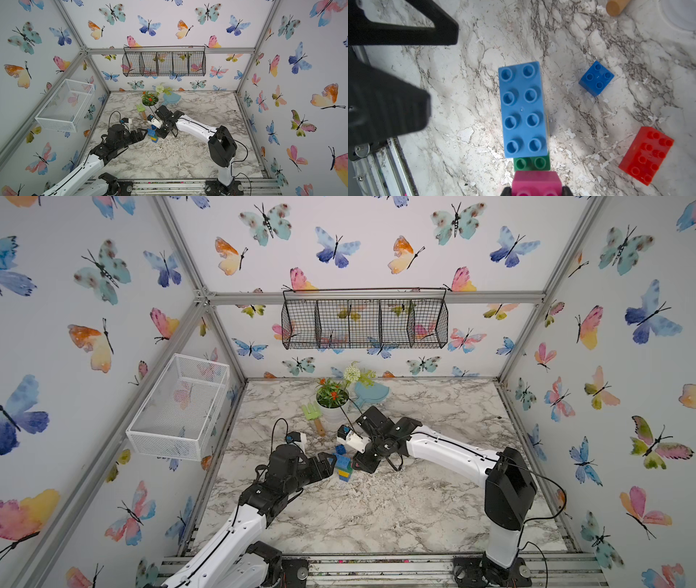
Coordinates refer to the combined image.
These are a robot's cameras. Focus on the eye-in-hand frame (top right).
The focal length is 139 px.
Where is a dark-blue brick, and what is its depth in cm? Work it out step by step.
Pixel: (596, 78)
Endpoints: (587, 71), (605, 87)
Apparent size = sqrt((605 - 587)**2 + (87 - 71)**2) = 24 px
True size ~ 3.2 cm
Depth = focal length * true size / apparent size = 139 * 3.2 / 24 = 18.5 cm
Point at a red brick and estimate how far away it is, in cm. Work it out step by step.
Pixel: (645, 155)
Endpoints: (633, 177), (659, 131)
Apparent size = sqrt((659 - 633)**2 + (177 - 131)**2) = 53 px
True size ~ 6.2 cm
Depth = focal length * true size / apparent size = 139 * 6.2 / 53 = 16.3 cm
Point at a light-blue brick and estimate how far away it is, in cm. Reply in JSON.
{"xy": [523, 109], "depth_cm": 9.8}
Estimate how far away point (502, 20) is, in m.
0.229
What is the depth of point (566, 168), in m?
0.207
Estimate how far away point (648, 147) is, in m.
0.175
